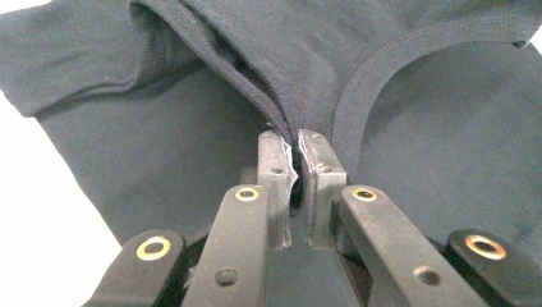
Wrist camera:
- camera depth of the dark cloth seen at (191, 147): 0.181 m
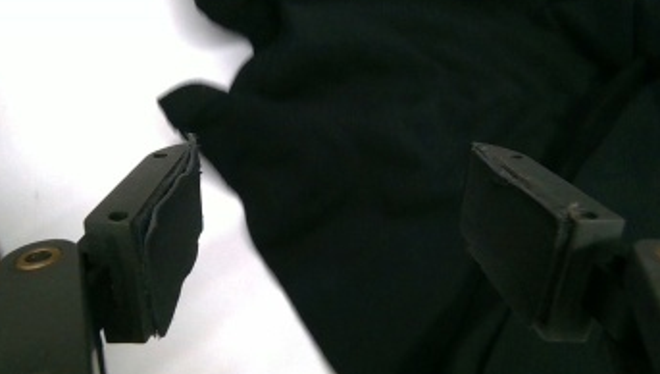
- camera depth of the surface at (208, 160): 0.212 m
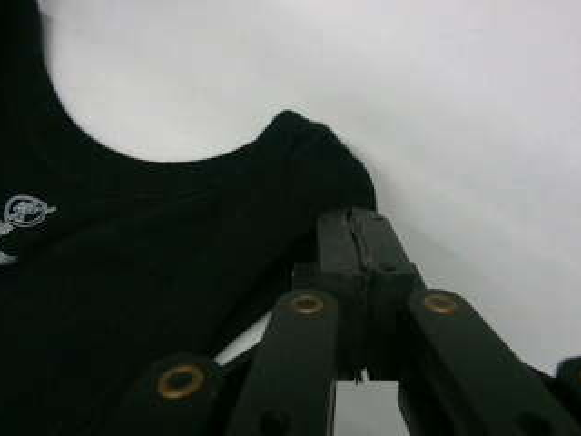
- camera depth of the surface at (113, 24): 0.155 m
